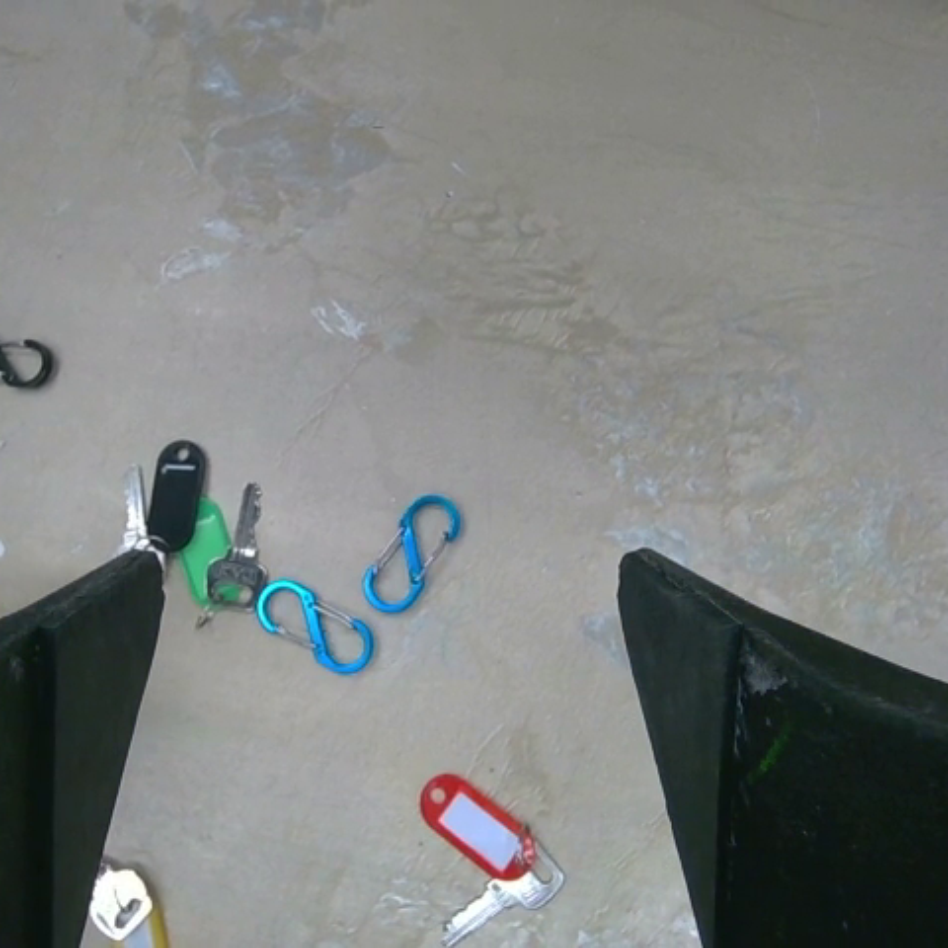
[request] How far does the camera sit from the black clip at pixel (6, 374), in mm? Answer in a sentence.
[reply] The distance between the lens and the black clip at pixel (6, 374) is 350 millimeters.
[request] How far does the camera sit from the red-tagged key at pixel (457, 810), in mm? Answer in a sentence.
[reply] The distance between the lens and the red-tagged key at pixel (457, 810) is 300 millimeters.
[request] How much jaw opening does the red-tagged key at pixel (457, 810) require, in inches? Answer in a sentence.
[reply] Edge to edge, the red-tagged key at pixel (457, 810) spans 0.9 inches.
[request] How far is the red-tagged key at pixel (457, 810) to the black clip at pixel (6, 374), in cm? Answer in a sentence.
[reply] A straight line from the red-tagged key at pixel (457, 810) to the black clip at pixel (6, 374) would be 27.1 centimeters long.
